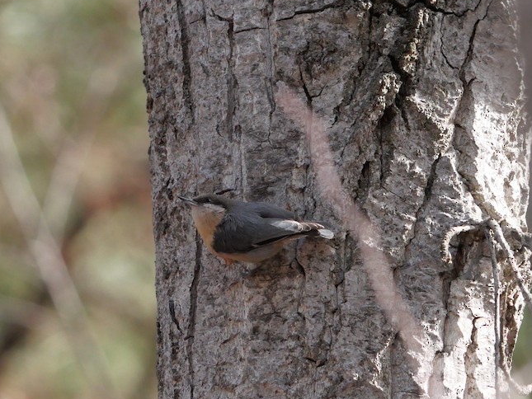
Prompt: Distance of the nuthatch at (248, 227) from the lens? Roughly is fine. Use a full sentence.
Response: The nuthatch at (248, 227) has a depth from the camera of 104 centimeters.

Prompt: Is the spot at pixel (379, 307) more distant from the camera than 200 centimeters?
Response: No

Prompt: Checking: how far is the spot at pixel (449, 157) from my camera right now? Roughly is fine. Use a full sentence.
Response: The estimated depth of the spot at pixel (449, 157) from the camera is 108 centimeters.

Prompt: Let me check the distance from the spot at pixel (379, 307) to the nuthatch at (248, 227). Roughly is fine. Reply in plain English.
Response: Straight-line distance, the spot at pixel (379, 307) to the nuthatch at (248, 227): 11 centimeters.

